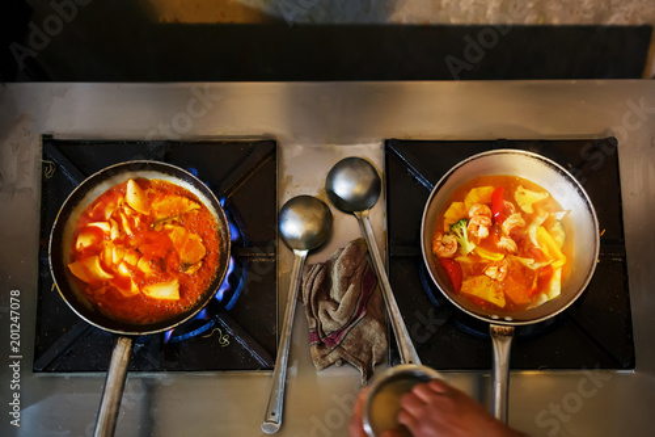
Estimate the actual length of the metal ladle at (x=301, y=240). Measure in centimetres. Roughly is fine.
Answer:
It's 38 centimetres long.
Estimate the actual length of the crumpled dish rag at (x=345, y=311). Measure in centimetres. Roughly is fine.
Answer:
It's 21 centimetres long.
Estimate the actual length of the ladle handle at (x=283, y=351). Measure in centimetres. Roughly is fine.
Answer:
It's 28 centimetres long.
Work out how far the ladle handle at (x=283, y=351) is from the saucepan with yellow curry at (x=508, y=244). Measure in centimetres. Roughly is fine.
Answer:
Close to 39 centimetres.
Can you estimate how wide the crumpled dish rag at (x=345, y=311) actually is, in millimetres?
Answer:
Somewhere near 123 millimetres.
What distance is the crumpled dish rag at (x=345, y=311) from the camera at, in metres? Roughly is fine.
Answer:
The depth is 0.96 metres.
